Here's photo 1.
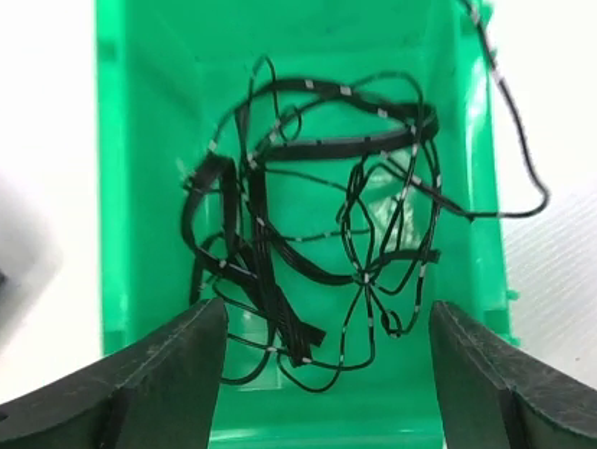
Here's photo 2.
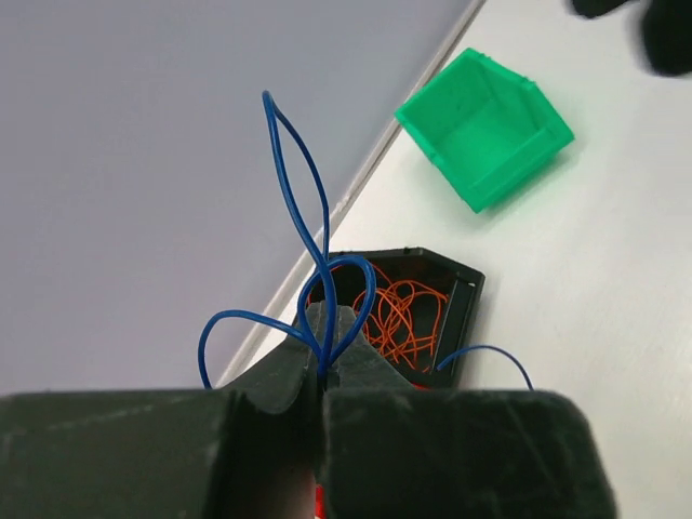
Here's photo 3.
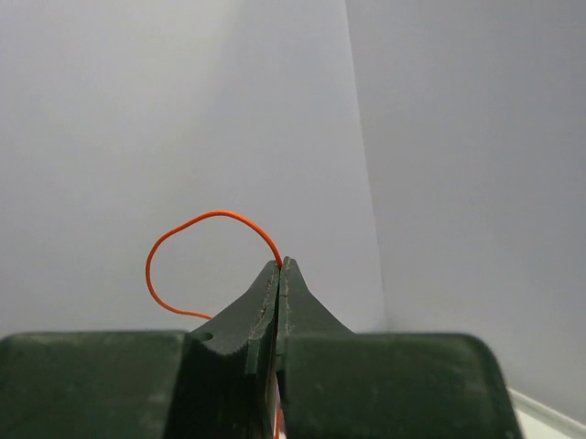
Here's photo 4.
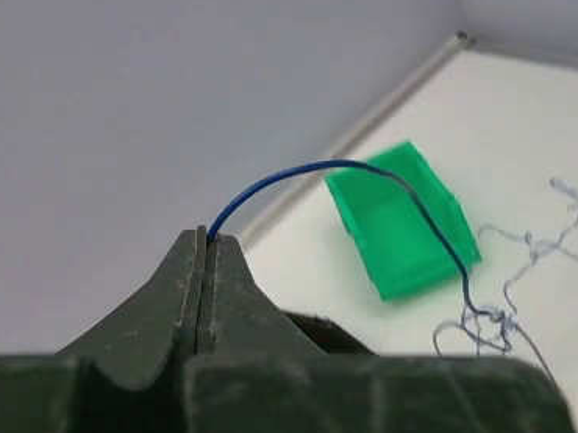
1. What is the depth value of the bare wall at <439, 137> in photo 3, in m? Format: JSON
{"answer_m": 0.688}
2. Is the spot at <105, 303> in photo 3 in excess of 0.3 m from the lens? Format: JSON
{"answer": true}
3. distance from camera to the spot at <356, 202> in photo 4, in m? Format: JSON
{"answer_m": 0.817}
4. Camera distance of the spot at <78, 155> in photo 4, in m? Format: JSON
{"answer_m": 0.685}
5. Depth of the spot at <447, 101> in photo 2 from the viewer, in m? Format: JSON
{"answer_m": 0.534}
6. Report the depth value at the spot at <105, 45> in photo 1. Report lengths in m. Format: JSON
{"answer_m": 0.177}
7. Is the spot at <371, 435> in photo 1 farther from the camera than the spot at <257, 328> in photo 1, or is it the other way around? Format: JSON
{"answer": "spot at <257, 328> in photo 1"}
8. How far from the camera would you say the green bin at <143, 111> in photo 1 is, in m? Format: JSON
{"answer_m": 0.188}
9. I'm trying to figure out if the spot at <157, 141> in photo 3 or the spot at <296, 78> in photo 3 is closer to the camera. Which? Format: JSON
{"answer": "spot at <157, 141> in photo 3"}
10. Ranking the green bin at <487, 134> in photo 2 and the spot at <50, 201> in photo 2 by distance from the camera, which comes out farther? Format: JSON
{"answer": "green bin at <487, 134> in photo 2"}
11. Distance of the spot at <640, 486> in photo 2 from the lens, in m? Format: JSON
{"answer_m": 0.275}
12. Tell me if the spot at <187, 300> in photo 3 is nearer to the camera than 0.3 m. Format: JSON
{"answer": false}
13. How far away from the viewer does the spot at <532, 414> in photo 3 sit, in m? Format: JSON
{"answer_m": 0.641}
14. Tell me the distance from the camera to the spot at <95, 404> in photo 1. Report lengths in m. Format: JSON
{"answer_m": 0.082}
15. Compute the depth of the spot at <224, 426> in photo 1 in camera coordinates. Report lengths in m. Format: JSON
{"answer_m": 0.198}
